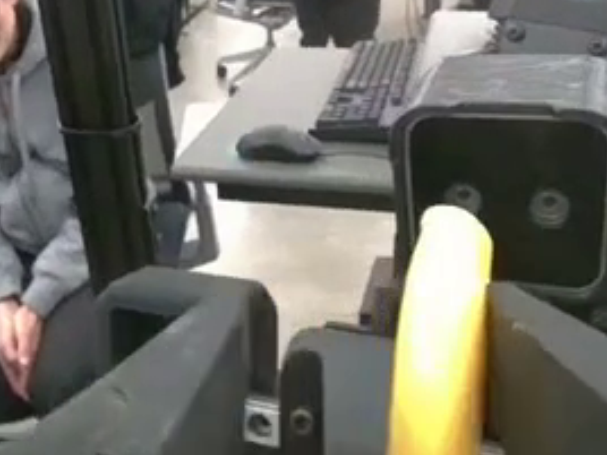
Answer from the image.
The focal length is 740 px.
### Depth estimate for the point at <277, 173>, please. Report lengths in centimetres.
99.4 cm.

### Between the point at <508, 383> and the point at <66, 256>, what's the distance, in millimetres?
1250 mm.

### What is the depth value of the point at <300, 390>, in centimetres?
15.0 cm.

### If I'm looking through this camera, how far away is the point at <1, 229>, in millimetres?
1293 mm.

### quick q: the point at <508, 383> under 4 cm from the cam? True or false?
False.

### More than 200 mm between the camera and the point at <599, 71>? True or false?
False.

